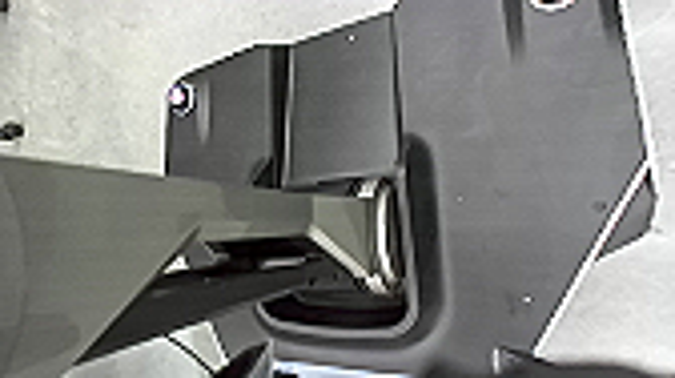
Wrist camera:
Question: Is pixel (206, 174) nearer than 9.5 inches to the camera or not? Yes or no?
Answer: no

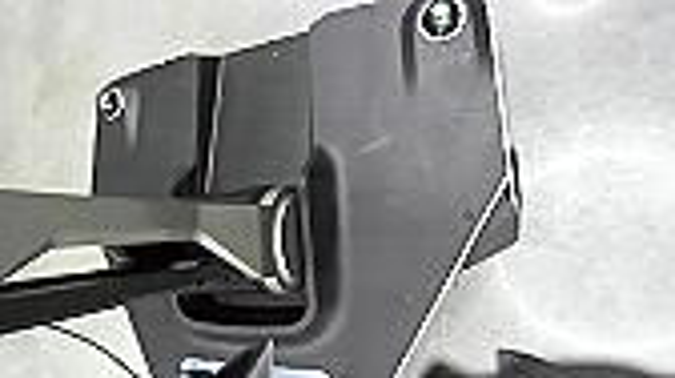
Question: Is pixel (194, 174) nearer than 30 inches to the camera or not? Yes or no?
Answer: yes

